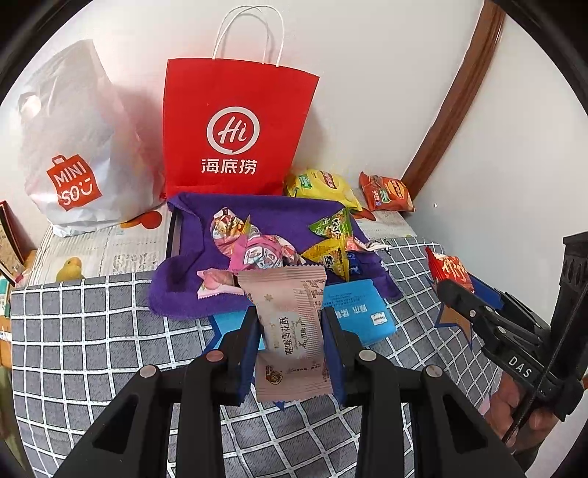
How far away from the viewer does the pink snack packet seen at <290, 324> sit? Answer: Close to 111 mm.
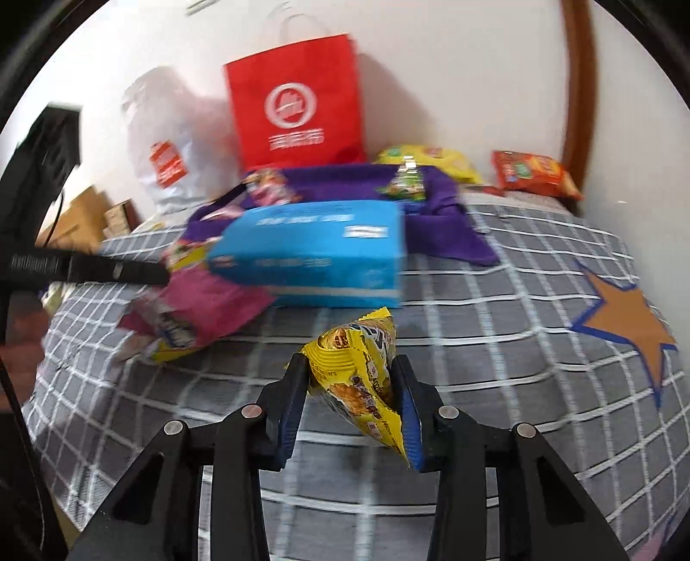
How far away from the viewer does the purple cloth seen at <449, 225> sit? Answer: Close to 236 mm.
